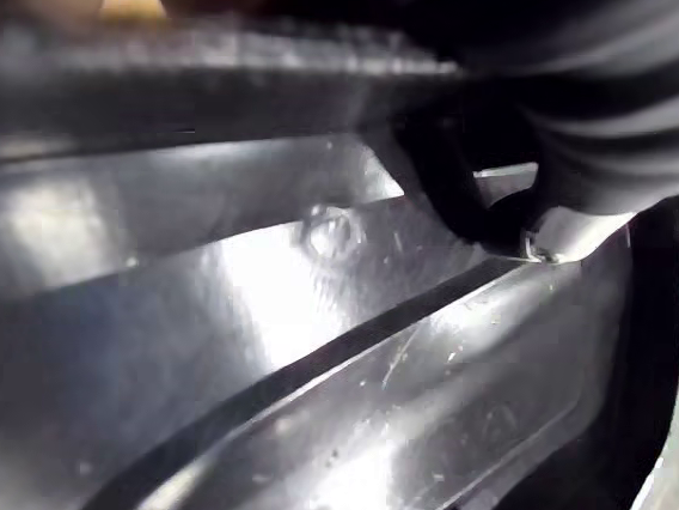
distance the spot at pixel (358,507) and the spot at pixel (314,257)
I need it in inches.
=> Approx. 3.5in
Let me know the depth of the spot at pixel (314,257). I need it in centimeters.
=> Approx. 11.3cm
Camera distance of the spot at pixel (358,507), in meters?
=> Approx. 0.125m
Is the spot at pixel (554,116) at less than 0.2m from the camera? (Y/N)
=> Y
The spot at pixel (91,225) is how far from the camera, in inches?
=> Approx. 3.3in
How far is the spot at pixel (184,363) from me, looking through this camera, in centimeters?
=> Approx. 8.9cm
